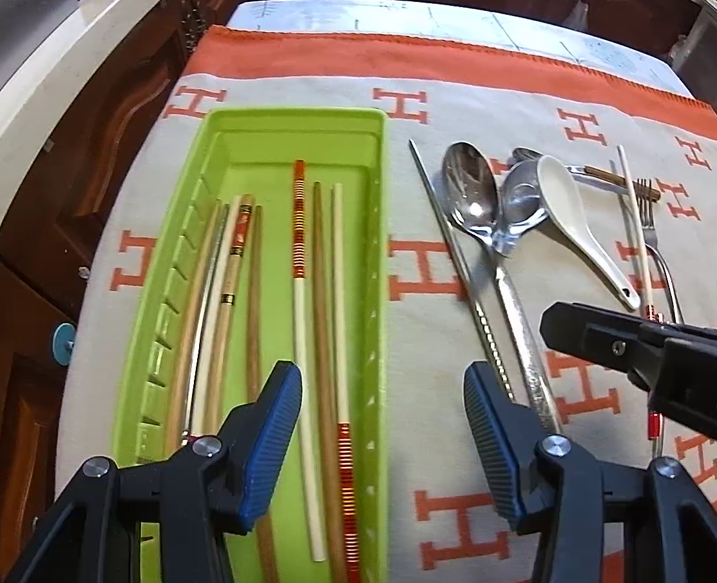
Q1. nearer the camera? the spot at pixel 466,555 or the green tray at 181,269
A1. the spot at pixel 466,555

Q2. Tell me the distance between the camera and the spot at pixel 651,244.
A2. 245 mm

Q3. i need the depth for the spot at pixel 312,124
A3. 234 mm

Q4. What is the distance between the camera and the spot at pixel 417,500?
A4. 175 mm

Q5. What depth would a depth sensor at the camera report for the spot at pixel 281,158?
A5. 257 mm

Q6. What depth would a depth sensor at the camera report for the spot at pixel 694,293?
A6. 228 mm

